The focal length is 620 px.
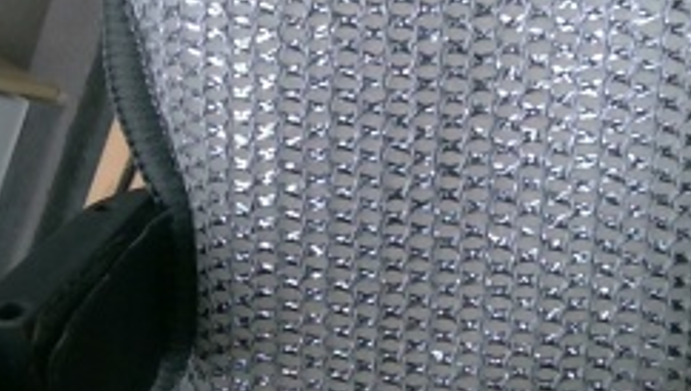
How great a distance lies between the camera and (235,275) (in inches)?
3.17

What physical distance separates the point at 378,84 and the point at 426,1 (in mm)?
11

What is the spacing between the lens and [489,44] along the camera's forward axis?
0.073m

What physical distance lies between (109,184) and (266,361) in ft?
1.090

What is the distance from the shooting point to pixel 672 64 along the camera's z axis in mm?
72

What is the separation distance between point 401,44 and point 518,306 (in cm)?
3.6

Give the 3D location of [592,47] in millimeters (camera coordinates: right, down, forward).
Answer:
(30, -18, 73)

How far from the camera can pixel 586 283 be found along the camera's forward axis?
0.251 ft

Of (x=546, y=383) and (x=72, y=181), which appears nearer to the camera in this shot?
(x=546, y=383)

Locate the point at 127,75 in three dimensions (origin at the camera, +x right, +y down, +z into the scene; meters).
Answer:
(-0.027, -0.015, 0.079)

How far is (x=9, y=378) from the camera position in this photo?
0.060m

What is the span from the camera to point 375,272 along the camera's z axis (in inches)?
3.07

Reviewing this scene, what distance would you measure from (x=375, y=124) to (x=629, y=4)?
0.033 meters

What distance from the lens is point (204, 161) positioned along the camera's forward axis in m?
0.078

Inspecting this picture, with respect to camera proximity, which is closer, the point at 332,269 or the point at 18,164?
the point at 332,269

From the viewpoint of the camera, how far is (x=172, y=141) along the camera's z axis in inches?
3.11

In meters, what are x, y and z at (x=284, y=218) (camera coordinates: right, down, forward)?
(-0.008, 0.003, 0.078)

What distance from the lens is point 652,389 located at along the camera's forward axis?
3.10 inches

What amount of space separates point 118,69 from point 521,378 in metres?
0.064

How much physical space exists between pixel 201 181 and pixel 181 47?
0.66 inches
